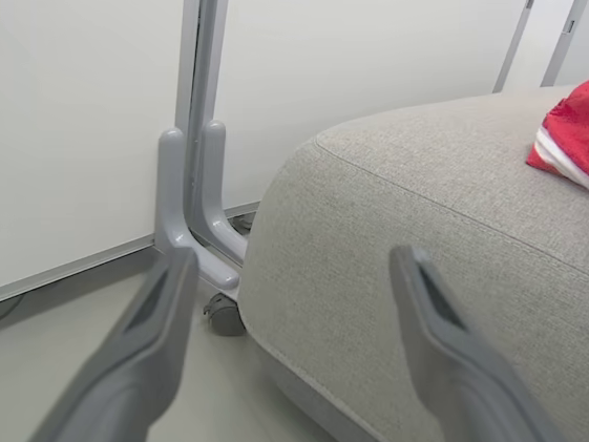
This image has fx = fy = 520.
[request] what's the real distance pixel (x=60, y=221) to pixel (x=162, y=166)
Roughly is fine.
[reply] 15 centimetres
[request] Length of the straight line joining pixel (x=417, y=61) and pixel (x=227, y=322)? Roughly is fine.
[reply] 73 centimetres
[request] Does the gap between the lens and pixel (x=162, y=166) exceed 120 centimetres?
[reply] No
